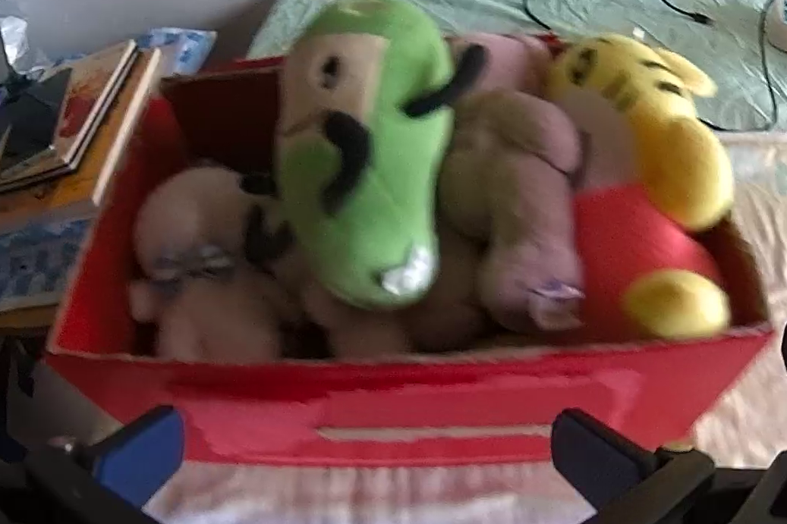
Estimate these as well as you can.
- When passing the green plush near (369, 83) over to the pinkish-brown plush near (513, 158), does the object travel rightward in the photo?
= yes
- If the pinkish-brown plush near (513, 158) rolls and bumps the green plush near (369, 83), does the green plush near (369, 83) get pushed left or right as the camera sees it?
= left
